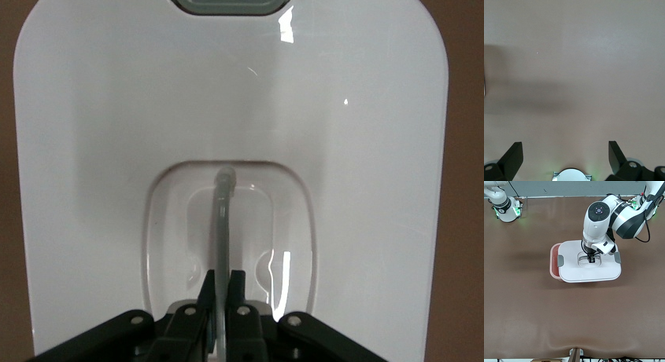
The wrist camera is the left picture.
When the point at <193, 87> and the point at <216, 321> are compared by camera distance, the farther is the point at <193, 87>.
In the real scene, the thin grey handle at <222, 213> and the point at <323, 107> are separated by 7.4 cm, point to point.
From the viewpoint of this photo, the point at <323, 107> is 15.4 cm away.
The distance from the camera to the thin grey handle at <222, 213> is 15.7 cm.
The range from the camera to the point at <315, 92> is 15.3 cm.
Straight-line distance, the point at <315, 92> to the point at <193, 87>: 6.2 cm.
